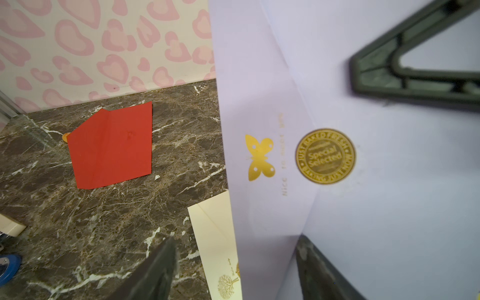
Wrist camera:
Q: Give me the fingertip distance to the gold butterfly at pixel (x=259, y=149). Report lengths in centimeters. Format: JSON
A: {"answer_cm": 5.3}
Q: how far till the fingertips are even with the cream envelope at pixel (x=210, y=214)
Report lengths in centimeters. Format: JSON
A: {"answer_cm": 14.1}
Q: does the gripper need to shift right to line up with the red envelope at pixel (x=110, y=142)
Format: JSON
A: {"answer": false}
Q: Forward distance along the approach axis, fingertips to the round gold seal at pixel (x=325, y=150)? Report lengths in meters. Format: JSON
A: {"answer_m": 0.005}
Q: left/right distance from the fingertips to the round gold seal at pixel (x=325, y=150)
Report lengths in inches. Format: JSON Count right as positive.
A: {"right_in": 1.6}
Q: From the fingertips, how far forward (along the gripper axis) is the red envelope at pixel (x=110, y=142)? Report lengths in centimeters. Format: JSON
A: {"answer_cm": 27.2}
